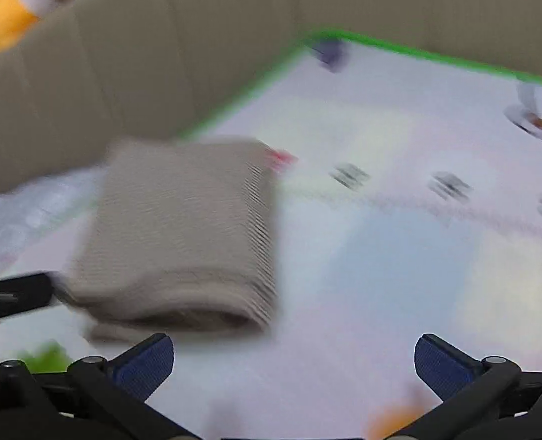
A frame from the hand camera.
distance from camera to pixel (466, 18)?
Approximately 390 millimeters
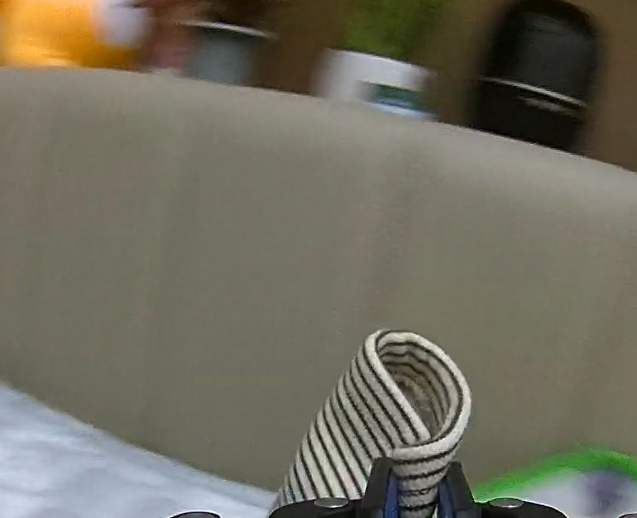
distance from camera to pixel (83, 184)?
Approximately 560 millimeters
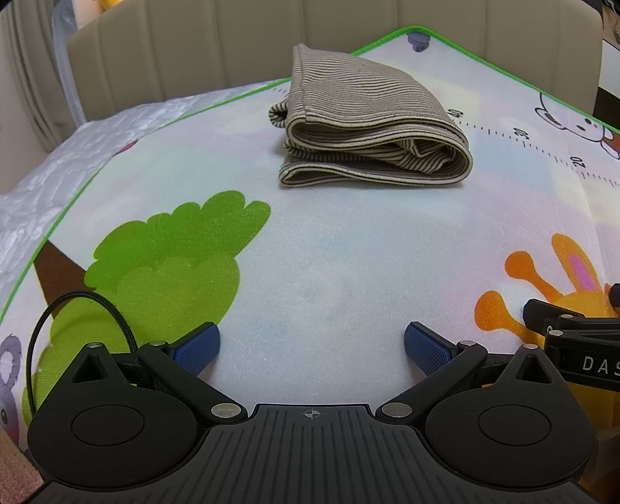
distance from camera to pixel (189, 290)?
Approximately 178 millimeters
